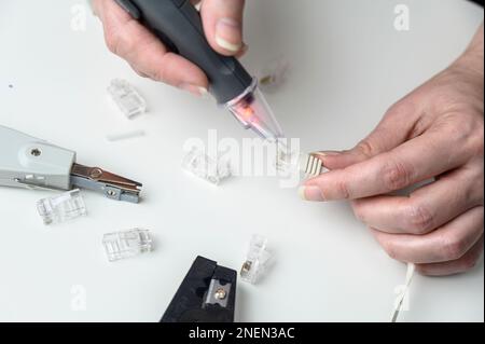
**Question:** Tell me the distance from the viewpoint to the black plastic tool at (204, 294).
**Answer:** 0.376 m.

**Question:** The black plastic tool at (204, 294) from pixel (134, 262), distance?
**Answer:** 0.035 m.

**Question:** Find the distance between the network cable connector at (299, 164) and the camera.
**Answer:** 0.413 m.

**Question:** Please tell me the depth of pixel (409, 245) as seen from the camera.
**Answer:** 0.407 m.

